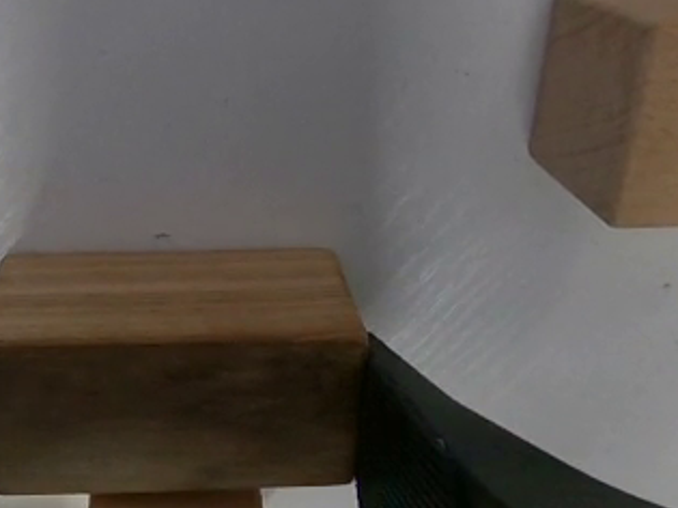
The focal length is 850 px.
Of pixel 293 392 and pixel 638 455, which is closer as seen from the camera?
pixel 293 392

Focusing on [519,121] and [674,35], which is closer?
[674,35]

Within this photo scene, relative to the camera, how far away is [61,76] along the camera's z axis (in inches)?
5.09

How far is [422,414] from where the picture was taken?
0.10 metres

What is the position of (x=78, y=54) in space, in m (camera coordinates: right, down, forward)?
(-0.041, -0.032, 0.128)

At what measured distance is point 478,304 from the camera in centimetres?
16.4

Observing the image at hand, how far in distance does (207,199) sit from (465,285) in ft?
0.17

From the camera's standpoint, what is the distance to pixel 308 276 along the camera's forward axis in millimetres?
142

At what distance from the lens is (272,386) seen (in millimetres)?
129

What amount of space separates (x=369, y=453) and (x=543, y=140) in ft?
0.19

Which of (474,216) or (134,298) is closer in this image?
(134,298)

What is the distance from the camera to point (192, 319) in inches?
5.03

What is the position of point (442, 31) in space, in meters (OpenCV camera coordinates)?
(0.016, -0.036, 0.138)

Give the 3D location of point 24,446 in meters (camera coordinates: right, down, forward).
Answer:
(-0.049, 0.030, 0.126)

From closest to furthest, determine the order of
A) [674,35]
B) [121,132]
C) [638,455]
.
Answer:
1. [674,35]
2. [121,132]
3. [638,455]

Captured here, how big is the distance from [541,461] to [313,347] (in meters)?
0.04

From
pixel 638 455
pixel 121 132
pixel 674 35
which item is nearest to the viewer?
pixel 674 35

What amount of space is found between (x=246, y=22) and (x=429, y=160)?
4.0 cm

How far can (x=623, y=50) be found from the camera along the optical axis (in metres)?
0.12

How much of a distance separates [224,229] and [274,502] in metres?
0.07

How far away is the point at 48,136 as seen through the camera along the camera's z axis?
13.3 cm

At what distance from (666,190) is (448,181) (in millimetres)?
37

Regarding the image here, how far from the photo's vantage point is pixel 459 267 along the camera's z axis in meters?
0.16
